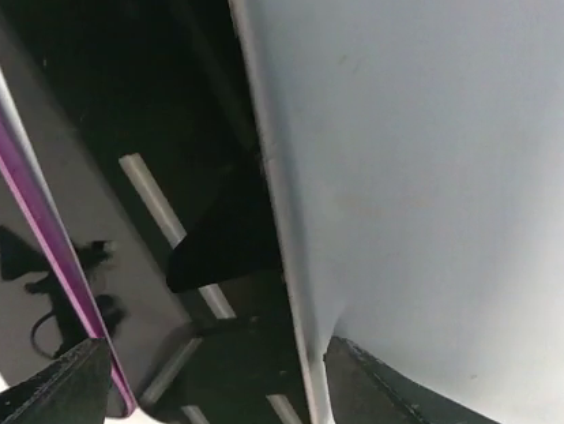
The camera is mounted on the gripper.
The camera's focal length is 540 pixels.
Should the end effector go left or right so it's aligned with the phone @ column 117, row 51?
left
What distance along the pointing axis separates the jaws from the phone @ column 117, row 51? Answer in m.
0.040
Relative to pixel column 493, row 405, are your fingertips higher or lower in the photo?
higher
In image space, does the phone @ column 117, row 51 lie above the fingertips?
yes
